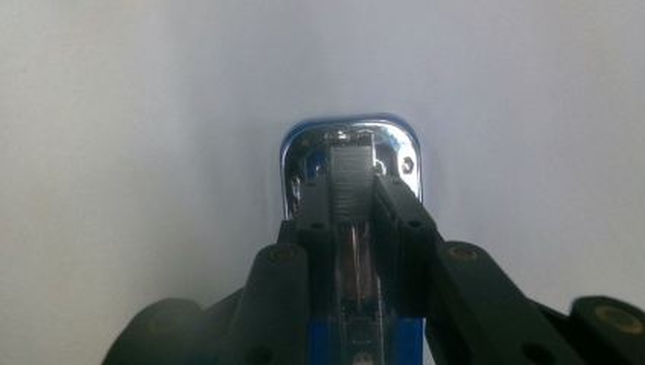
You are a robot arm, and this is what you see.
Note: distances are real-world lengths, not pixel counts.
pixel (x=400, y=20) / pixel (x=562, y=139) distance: 8 cm
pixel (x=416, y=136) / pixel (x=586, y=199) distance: 7 cm
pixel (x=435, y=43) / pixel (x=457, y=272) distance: 11 cm
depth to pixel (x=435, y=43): 13 cm
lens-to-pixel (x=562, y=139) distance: 13 cm
